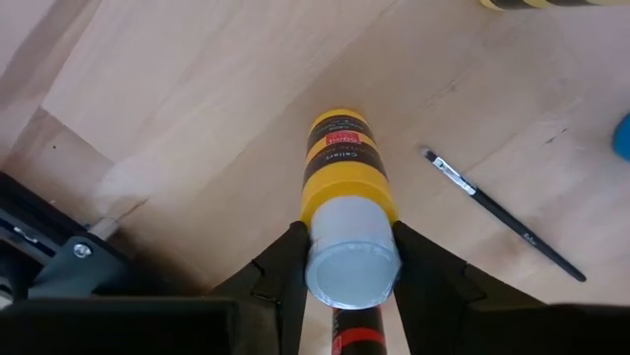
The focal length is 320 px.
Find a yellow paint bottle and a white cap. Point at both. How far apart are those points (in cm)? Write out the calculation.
Yellow paint bottle: pixel (348, 216), depth ~ 9.1 cm
White cap: pixel (352, 266), depth ~ 8.5 cm
Gap in the image plane ~ 1.3 cm
Depth gap = 9.1 - 8.5 = 0.6 cm
Straight-line distance = sqrt(gap in the image plane**2 + depth gap**2) = sqrt(1.3**2 + 0.6**2) = 1.4 cm
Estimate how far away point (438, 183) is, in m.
0.181
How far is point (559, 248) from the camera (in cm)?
19.6
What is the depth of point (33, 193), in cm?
20.0
